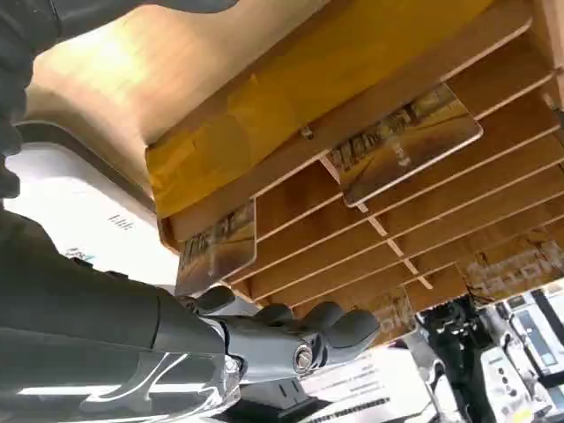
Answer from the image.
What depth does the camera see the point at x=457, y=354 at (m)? 1.843 m
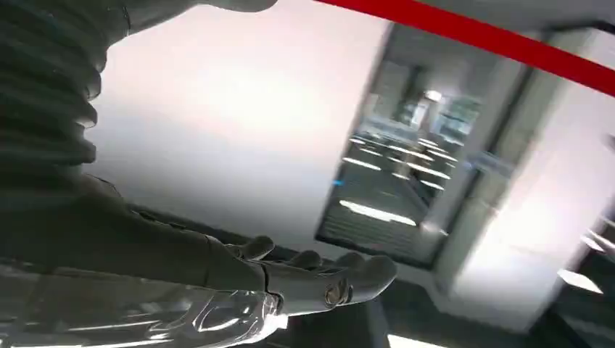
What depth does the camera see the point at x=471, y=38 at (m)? 0.637 m
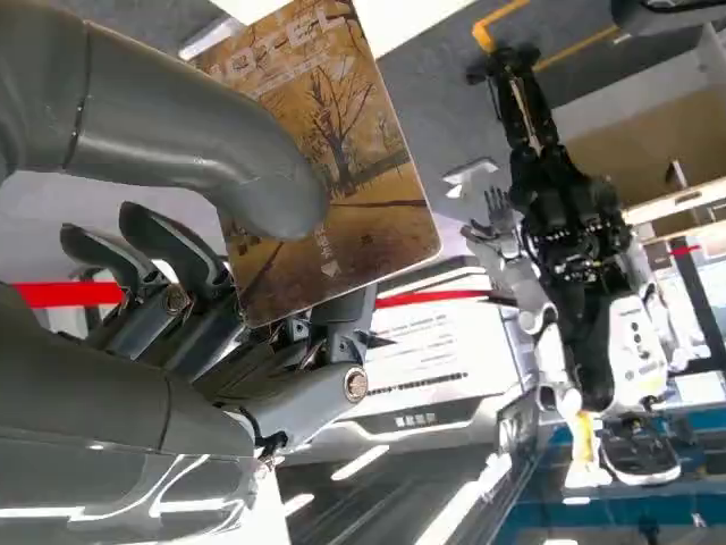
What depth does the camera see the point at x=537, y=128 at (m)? 1.989 m
